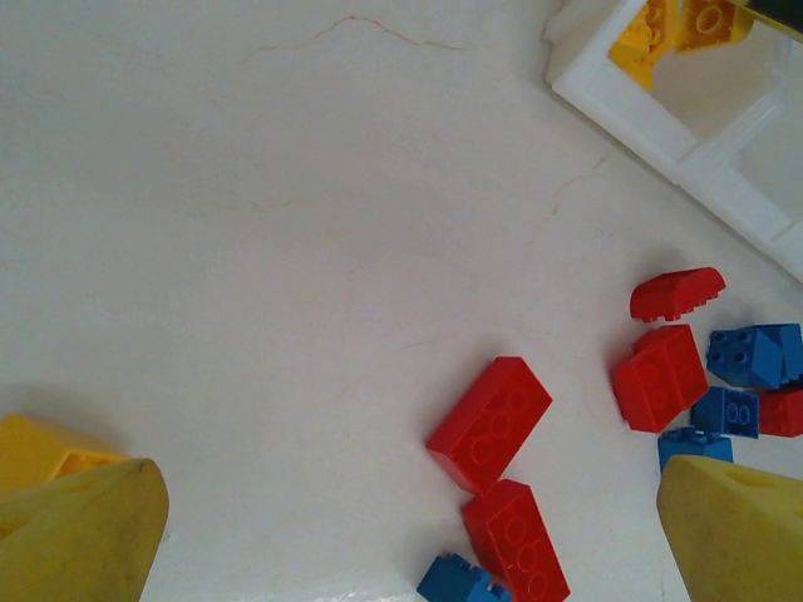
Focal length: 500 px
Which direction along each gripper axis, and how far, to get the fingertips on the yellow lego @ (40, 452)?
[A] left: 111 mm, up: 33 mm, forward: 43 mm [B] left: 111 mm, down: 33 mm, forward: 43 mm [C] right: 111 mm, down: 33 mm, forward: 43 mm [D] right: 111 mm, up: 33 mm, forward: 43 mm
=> B
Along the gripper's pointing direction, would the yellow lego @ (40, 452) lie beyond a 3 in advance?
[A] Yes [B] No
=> B
